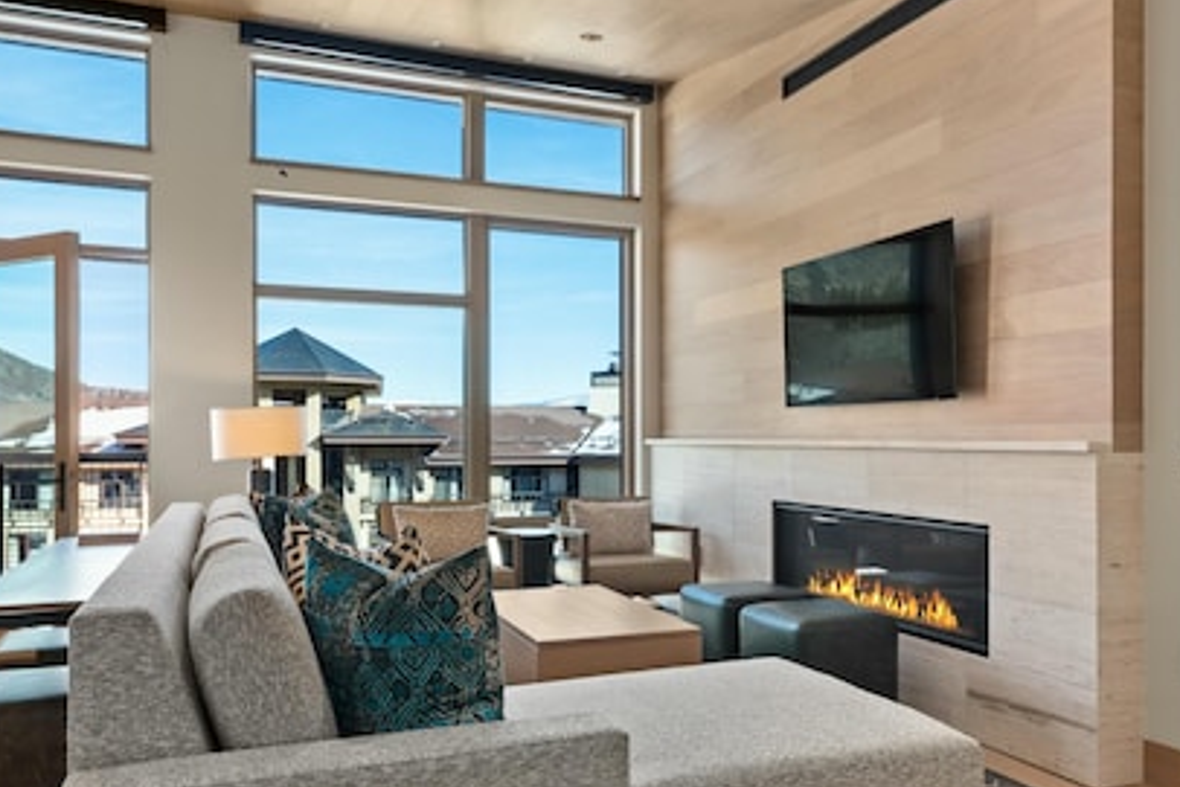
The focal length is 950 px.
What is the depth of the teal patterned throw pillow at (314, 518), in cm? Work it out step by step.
Edges: (263, 535), (342, 507)
True size ≈ 28.1 cm
Size in pixels = sqrt((342 - 263)^2 + (535 - 507)^2) = 84 px
Distance = focal length * true size / size in pixels = 950 * 28.1 / 84 = 317.8 cm
